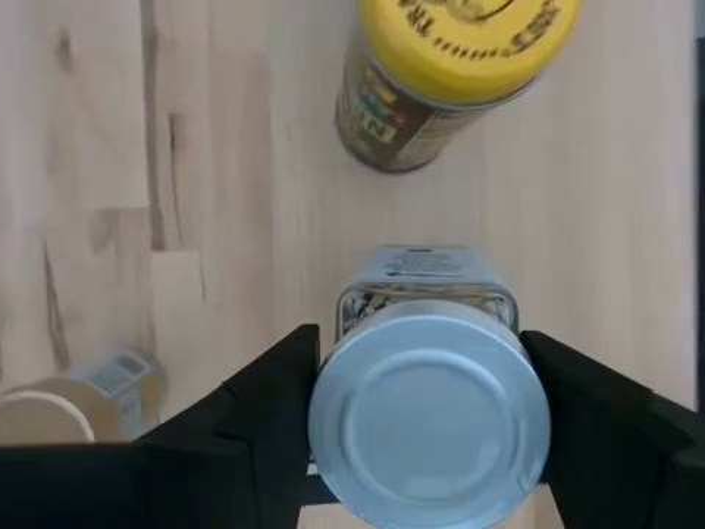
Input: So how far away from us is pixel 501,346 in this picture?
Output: Around 3.3 in.
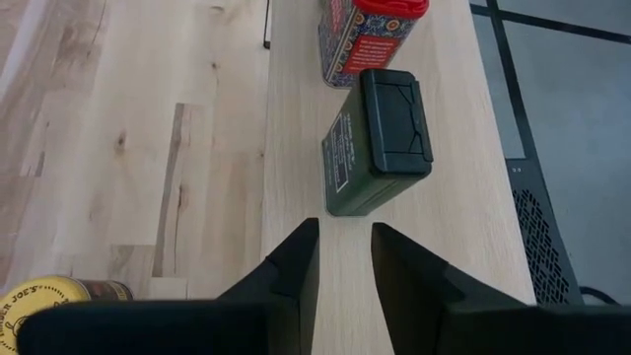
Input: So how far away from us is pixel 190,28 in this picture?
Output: Around 16.3 in.
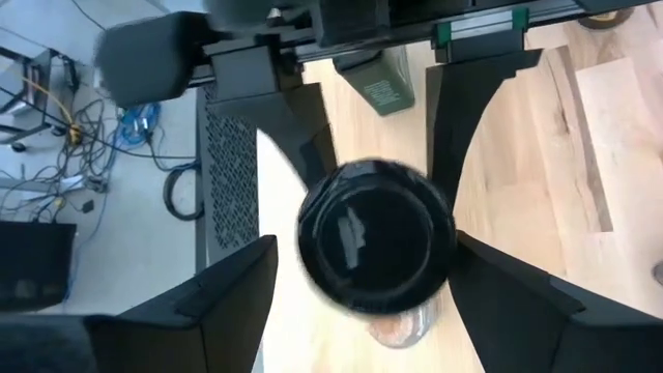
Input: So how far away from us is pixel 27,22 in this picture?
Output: Around 103.3 in.
